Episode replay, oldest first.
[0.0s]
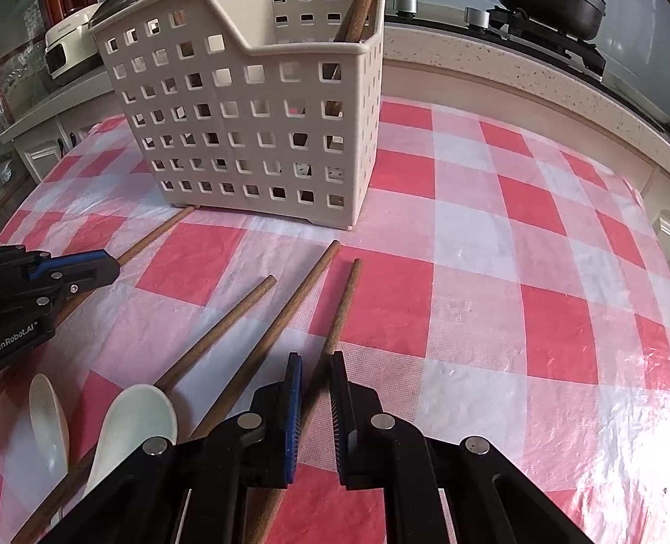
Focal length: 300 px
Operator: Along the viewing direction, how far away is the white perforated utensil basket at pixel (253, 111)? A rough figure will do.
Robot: Roughly 127 mm
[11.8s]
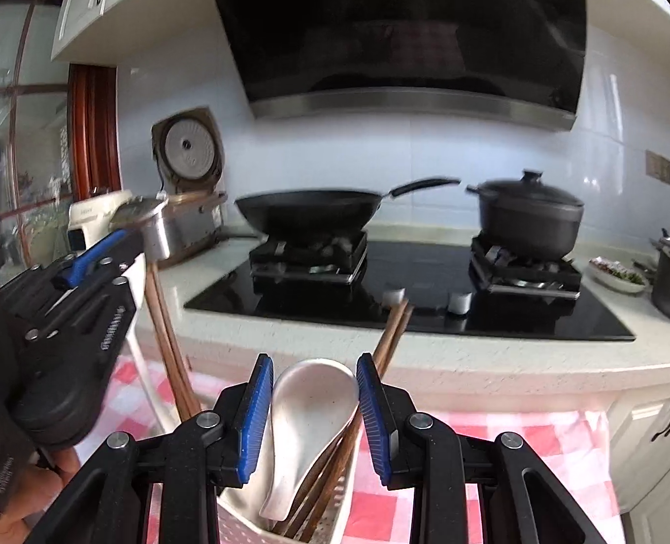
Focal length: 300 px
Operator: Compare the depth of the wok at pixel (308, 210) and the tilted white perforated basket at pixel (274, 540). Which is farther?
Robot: The wok
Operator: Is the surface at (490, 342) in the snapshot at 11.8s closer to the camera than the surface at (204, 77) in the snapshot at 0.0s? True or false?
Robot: False
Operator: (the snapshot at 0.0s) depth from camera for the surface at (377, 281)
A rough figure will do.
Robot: Roughly 160 mm
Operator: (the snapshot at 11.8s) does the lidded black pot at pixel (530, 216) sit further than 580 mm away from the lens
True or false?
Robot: False
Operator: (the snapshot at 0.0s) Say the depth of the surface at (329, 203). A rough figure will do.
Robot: Roughly 166 mm
